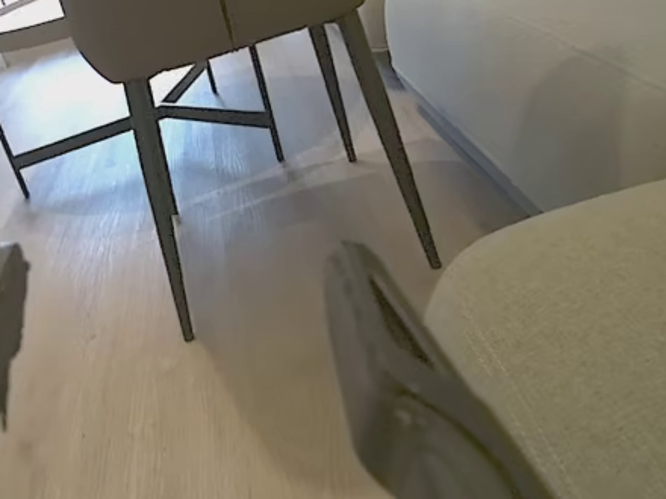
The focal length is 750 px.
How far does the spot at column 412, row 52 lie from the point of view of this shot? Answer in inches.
I'd estimate 58.5 in.

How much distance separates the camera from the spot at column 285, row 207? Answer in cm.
It's 144.4 cm away.

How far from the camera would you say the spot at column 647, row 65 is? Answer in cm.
About 76.5 cm.

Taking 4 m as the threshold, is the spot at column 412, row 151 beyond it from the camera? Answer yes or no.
No

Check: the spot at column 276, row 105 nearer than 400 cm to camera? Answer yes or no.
Yes

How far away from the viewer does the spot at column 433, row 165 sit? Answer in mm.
Estimated at 1449 mm.

